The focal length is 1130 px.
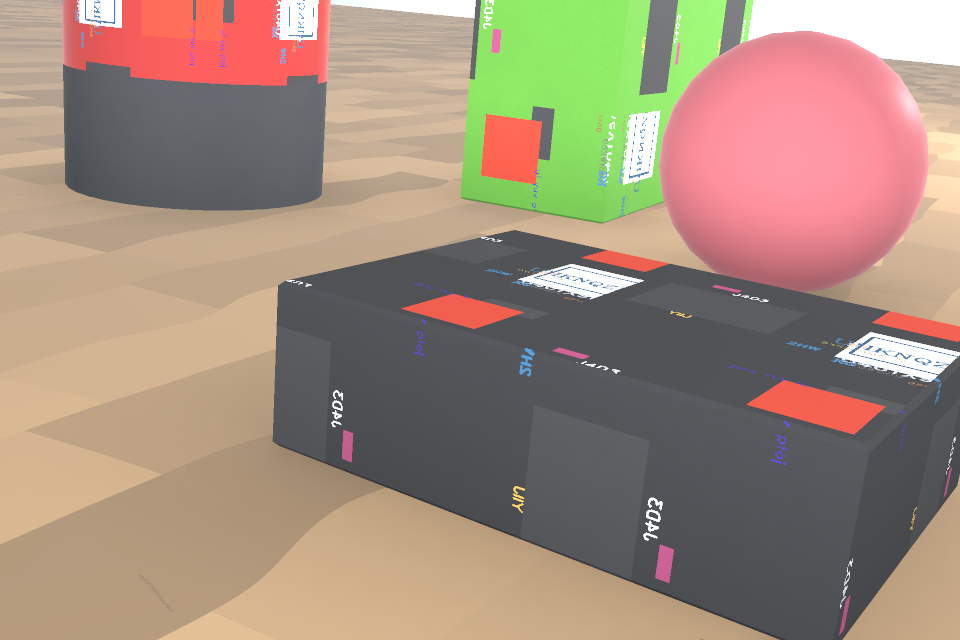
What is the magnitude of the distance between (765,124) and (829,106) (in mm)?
16

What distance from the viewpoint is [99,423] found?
0.188m

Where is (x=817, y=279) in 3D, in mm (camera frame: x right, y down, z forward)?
(88, -11, 296)

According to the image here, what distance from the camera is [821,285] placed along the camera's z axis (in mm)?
301

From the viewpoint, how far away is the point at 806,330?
6.86 inches

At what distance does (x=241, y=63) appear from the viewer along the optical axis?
0.352 metres

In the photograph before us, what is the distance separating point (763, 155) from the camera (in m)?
0.279

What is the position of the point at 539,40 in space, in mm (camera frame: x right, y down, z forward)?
(21, -97, 391)

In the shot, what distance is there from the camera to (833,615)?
134 mm

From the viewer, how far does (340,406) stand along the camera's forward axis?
0.571 ft

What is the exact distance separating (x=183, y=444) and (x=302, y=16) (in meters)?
0.216

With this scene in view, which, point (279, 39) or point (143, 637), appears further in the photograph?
point (279, 39)

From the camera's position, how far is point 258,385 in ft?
0.693

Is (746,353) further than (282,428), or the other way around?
(282,428)

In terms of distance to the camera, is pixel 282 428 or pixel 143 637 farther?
pixel 282 428

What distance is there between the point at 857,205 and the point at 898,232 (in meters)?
0.021

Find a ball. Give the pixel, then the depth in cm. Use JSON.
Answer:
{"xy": [794, 161], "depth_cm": 27.6}

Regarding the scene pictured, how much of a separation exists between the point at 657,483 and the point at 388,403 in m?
0.044
